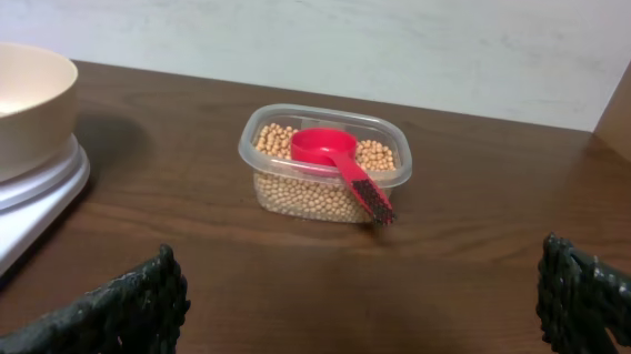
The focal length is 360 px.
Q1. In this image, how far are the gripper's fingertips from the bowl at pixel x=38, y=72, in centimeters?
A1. Roughly 38.2 centimeters

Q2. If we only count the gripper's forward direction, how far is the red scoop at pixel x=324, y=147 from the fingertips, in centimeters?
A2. Roughly 25.3 centimeters

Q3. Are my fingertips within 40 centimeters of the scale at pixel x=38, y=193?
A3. Yes

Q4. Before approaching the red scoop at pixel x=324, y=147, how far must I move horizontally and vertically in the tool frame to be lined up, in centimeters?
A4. Left 2.8 centimeters, then down 7.1 centimeters

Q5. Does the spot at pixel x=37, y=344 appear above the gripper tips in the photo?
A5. No

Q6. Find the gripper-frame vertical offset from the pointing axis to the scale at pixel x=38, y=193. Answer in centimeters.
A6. Down 7.3 centimeters

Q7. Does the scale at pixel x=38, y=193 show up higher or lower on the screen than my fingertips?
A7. Higher

